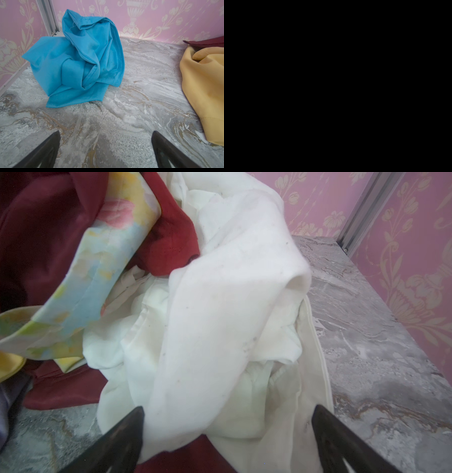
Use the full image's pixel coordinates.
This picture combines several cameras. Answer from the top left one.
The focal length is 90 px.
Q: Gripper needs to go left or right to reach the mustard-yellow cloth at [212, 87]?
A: To grasp the mustard-yellow cloth at [212, 87], the jaws have to slide right.
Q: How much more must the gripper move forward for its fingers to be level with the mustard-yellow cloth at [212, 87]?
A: The axial distance from the jaws to the mustard-yellow cloth at [212, 87] is 0.112 m.
